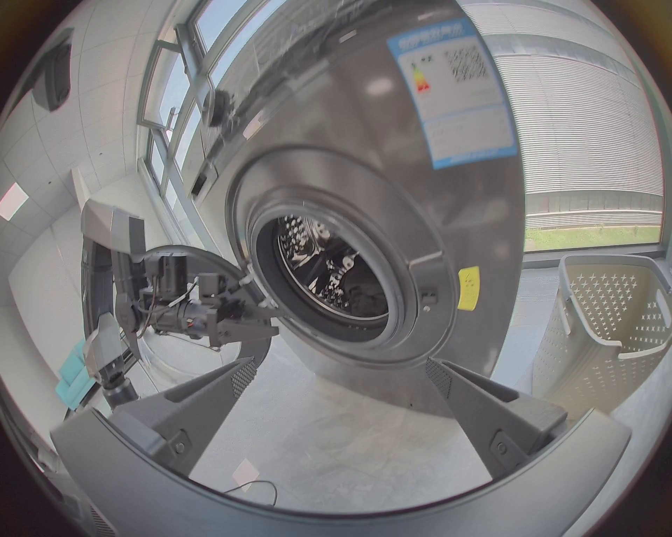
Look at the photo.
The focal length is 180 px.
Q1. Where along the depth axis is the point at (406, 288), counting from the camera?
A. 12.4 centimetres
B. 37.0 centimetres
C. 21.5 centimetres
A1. C. 21.5 centimetres

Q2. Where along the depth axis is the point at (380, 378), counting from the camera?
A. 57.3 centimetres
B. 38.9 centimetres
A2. B. 38.9 centimetres

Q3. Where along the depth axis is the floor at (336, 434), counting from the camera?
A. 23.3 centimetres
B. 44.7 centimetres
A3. B. 44.7 centimetres

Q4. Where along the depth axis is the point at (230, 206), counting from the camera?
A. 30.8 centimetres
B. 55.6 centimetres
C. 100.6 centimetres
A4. A. 30.8 centimetres

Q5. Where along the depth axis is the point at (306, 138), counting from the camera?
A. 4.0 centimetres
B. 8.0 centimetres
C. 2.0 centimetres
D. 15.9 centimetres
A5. D. 15.9 centimetres

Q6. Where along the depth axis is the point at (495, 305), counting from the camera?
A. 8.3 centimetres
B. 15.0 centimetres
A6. B. 15.0 centimetres

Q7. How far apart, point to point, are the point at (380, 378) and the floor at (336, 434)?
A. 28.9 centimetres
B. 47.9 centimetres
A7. A. 28.9 centimetres

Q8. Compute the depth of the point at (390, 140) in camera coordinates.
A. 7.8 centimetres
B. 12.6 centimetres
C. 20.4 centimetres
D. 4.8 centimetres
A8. B. 12.6 centimetres

